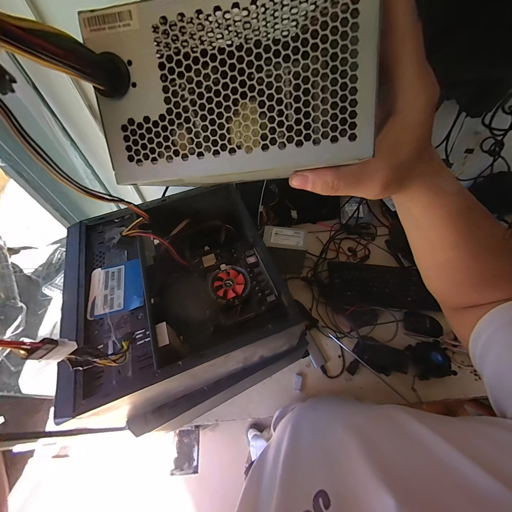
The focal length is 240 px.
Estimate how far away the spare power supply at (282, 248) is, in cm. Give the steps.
Opposite edges: (284, 227), (284, 276)
Physical span ≈ 16.9 cm
Span in the image = 276 - 227 = 49 px
Distance from the camera = focal length × physical span / span in the image = 240 × 16.9 / 49 = 82.8 cm
